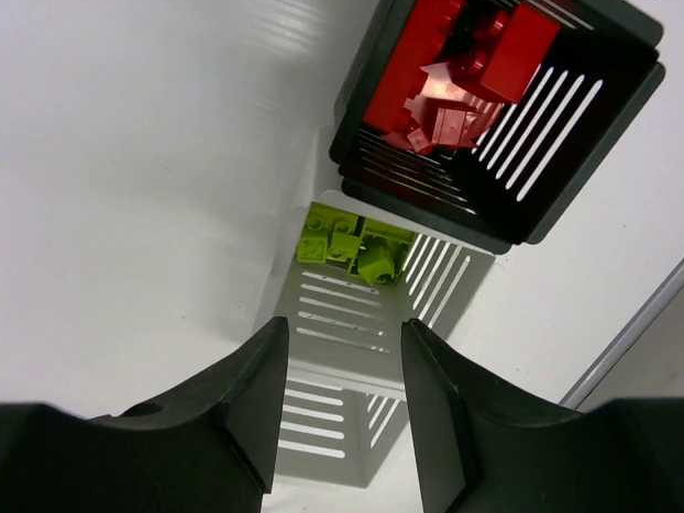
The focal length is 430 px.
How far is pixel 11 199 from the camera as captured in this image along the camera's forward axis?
10.13 inches

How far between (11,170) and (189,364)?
16.8cm

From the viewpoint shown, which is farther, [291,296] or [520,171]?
[291,296]

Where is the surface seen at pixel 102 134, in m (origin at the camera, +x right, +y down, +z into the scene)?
(-0.131, -0.067, 0.240)

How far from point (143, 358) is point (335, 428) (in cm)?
15.7

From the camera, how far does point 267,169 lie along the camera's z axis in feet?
0.828

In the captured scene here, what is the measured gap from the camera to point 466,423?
0.225 feet

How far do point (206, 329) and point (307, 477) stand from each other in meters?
0.129

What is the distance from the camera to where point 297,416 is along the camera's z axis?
265mm

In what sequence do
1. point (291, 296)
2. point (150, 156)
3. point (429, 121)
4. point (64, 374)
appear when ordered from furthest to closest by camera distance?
1. point (64, 374)
2. point (150, 156)
3. point (291, 296)
4. point (429, 121)

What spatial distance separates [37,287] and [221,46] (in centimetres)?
20.2

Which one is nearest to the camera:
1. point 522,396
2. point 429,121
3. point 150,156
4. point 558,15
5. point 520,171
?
point 522,396

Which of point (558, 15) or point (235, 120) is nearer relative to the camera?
point (558, 15)

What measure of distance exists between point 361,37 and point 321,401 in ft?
0.712

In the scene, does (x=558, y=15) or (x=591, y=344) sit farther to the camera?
(x=591, y=344)

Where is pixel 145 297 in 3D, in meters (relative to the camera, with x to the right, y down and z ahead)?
(-0.133, 0.028, 0.295)

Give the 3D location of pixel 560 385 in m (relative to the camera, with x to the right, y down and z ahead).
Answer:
(0.181, 0.107, 0.351)

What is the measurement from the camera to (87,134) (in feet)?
0.786

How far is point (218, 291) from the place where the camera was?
29.4 cm

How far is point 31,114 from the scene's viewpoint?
23.4 cm

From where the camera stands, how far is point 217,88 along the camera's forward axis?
23.0 cm

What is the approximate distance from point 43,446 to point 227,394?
48 millimetres

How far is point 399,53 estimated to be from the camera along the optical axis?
0.543ft
